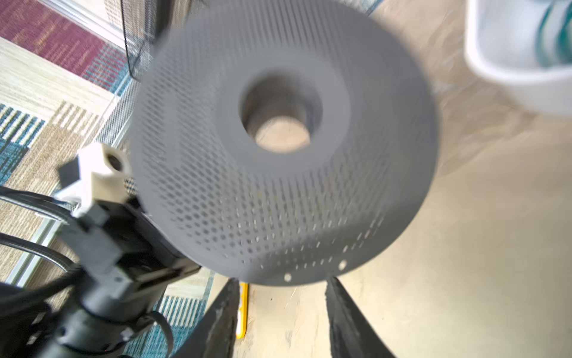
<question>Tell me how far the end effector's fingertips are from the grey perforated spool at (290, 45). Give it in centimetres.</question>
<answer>11.5</answer>
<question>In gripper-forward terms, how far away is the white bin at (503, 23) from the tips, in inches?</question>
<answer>5.4</answer>
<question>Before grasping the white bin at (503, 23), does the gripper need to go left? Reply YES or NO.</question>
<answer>NO</answer>
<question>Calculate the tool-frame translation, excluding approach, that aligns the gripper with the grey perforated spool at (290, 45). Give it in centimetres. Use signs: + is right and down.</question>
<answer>[0.6, -9.7]</answer>
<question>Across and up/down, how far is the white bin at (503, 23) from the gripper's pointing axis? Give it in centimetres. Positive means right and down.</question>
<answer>[18.4, -11.9]</answer>
